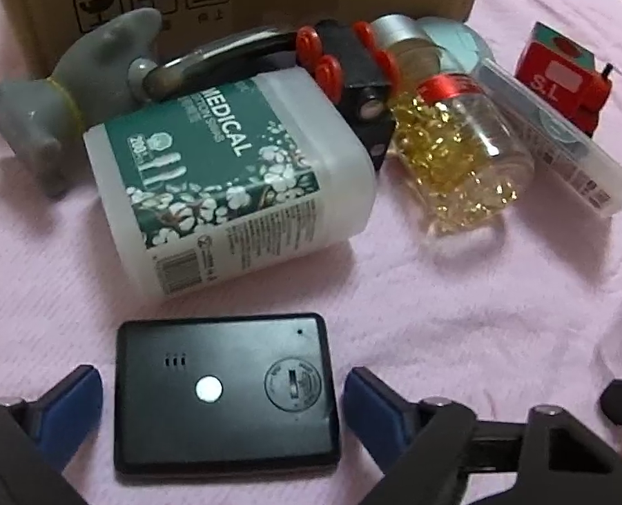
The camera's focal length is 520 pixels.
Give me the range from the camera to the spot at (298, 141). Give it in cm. Around 16.0 centimetres.
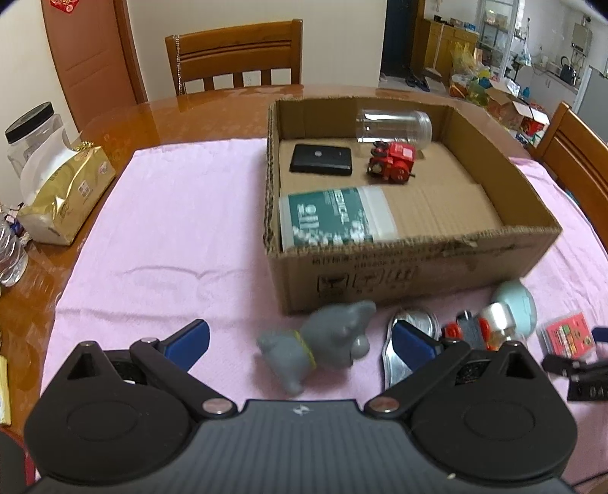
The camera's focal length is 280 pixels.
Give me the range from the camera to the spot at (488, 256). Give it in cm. Around 17.9 centimetres.
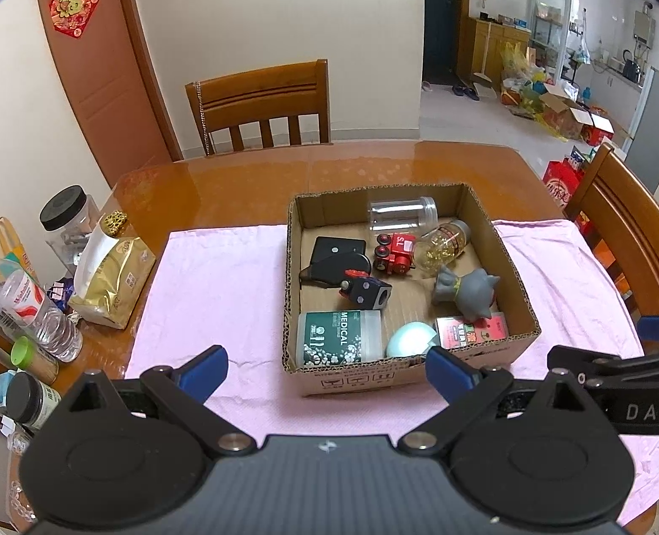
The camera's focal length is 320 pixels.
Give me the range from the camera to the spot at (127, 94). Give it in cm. Around 141.3 centimetres.
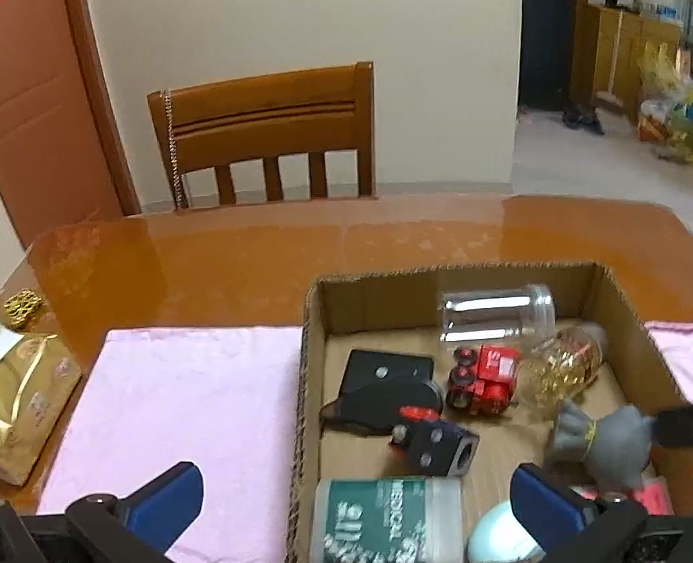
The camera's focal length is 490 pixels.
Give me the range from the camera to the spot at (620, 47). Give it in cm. Around 290.0 centimetres.
